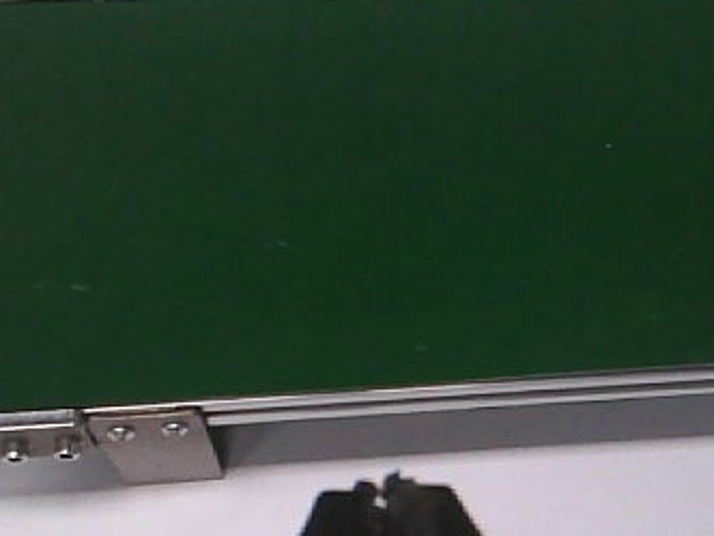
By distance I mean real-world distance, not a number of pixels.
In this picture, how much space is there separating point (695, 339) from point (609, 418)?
71mm

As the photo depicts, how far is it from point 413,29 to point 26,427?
0.603 feet

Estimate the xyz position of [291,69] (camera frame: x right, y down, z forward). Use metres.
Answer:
(-0.022, -0.067, 0.361)

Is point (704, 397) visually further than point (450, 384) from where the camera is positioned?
Yes

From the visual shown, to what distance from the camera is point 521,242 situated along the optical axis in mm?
332

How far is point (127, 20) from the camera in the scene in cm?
36.9

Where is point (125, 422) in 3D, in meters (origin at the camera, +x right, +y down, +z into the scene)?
(-0.068, 0.045, 0.309)

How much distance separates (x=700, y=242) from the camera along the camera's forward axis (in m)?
0.332

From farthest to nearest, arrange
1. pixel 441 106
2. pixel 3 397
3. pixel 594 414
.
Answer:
1. pixel 594 414
2. pixel 441 106
3. pixel 3 397

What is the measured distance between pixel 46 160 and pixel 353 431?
5.48 inches

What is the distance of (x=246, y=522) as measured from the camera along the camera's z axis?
14.19 inches

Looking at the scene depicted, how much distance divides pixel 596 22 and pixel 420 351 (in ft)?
0.457

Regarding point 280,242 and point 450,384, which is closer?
point 450,384

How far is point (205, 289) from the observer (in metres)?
0.324

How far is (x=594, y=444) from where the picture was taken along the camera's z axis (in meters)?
0.374

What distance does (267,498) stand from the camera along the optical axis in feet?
1.196

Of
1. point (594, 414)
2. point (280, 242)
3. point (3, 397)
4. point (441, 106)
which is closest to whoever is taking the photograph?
point (3, 397)

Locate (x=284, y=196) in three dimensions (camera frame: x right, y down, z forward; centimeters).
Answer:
(-2.3, -2.3, 33.9)

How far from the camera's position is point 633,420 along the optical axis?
1.240ft

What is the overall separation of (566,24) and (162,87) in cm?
14.0

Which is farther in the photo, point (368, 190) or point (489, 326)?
point (368, 190)

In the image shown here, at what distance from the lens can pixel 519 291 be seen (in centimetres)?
32.3

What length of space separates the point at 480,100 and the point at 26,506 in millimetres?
208
